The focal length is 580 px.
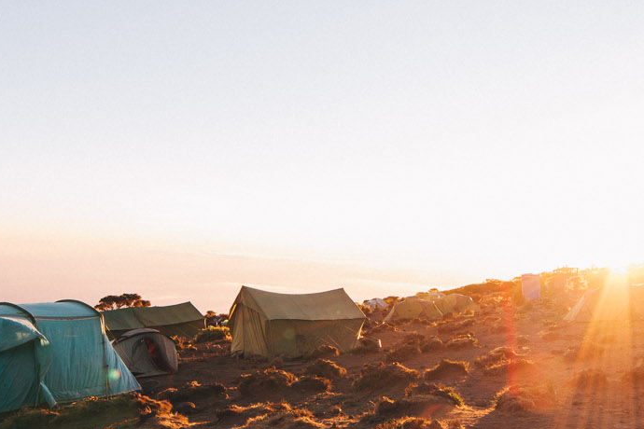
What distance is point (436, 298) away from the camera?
34.5m

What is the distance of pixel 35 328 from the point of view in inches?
580

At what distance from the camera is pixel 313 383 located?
16.2 meters

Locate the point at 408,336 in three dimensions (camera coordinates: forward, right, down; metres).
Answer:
(26.42, 4.21, 5.95)

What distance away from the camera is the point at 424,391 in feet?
45.0

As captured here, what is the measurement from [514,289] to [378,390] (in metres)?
28.4

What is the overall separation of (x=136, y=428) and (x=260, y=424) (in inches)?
106

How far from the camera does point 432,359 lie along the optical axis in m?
19.3

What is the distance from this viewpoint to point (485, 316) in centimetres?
2992

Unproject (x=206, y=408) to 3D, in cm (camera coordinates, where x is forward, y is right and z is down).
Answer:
(1443, -282, 504)

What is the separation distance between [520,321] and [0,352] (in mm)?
21727

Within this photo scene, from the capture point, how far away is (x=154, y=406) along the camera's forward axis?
13.8 m

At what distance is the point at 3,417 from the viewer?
1355cm

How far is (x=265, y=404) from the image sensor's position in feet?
46.4

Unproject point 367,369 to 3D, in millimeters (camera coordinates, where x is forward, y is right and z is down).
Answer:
(16218, 1393, 4630)

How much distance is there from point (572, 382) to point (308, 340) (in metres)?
11.9

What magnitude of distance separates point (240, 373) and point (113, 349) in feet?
15.6
